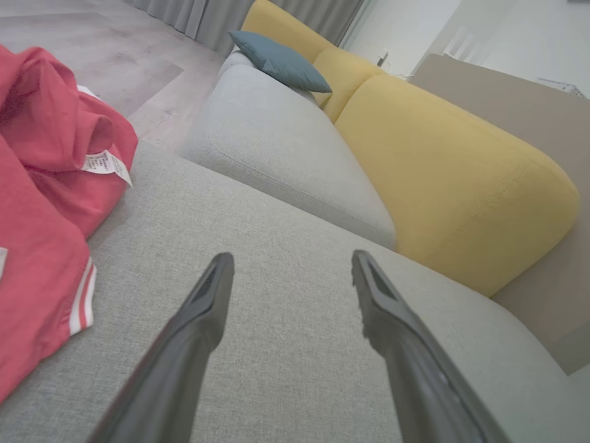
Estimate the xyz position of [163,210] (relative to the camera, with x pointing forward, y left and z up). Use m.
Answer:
(0.303, 0.134, 0.011)

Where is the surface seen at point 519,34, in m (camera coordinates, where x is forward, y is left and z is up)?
(1.556, -1.164, 0.975)

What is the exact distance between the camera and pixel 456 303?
0.514 metres

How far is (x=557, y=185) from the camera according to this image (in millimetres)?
673

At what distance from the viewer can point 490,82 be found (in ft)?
4.039

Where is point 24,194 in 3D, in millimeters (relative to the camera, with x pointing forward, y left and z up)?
(175, 164, 17)

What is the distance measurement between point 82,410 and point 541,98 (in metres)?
1.363

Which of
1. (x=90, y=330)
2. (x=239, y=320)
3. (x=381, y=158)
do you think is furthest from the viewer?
(x=381, y=158)

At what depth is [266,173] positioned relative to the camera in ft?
2.084

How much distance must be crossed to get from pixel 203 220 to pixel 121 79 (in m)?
1.545

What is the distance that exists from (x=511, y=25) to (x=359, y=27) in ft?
5.480

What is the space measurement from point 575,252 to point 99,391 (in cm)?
100.0

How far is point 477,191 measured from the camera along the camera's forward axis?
0.700 meters

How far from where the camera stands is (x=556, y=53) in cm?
131.9

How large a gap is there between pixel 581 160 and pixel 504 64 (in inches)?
40.73

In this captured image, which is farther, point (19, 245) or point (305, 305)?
point (305, 305)

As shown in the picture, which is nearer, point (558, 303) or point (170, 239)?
point (170, 239)

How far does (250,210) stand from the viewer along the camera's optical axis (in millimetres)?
396

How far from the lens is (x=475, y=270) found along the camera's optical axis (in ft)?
2.522

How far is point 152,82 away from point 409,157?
1444 millimetres

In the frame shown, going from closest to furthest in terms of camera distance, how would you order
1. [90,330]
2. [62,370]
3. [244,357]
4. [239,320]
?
[62,370]
[90,330]
[244,357]
[239,320]

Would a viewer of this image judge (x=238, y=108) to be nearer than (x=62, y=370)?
No

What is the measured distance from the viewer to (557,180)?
67.2 cm
